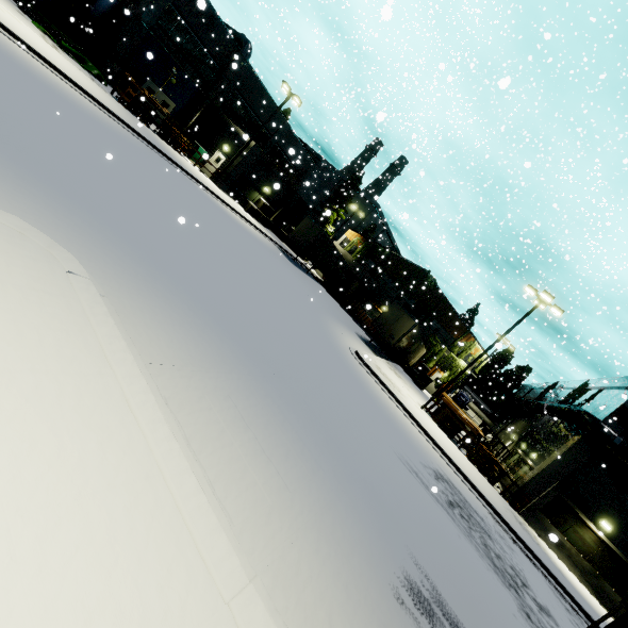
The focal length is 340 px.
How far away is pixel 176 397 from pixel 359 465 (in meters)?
4.87

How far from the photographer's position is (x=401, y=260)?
1716 inches

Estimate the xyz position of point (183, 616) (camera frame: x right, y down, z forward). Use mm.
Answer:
(-956, 2228, 2518)

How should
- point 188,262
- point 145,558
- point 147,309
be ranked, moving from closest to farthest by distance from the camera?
1. point 145,558
2. point 147,309
3. point 188,262

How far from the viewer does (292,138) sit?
136 ft

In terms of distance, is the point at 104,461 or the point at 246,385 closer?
the point at 104,461

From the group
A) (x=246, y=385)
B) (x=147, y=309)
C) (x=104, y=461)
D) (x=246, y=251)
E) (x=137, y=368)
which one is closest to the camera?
(x=104, y=461)

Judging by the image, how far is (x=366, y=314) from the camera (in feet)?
144

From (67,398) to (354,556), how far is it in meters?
4.50

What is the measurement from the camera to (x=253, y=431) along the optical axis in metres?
5.59

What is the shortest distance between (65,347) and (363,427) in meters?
8.47

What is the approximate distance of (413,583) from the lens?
5.75m

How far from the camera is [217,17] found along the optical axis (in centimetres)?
2831

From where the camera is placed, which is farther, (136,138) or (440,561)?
(136,138)

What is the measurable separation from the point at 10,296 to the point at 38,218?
2.80 meters

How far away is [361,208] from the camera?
64.8 meters

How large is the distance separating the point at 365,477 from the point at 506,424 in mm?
39701

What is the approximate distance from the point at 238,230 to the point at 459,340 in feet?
94.3

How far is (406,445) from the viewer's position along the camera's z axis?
12.6m

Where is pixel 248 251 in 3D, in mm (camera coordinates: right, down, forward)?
(-3521, -3357, 18537)

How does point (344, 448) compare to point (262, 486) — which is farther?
point (344, 448)

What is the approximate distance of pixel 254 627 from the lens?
2.83 meters

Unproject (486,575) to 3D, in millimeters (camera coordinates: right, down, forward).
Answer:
(4504, 6797, 8724)
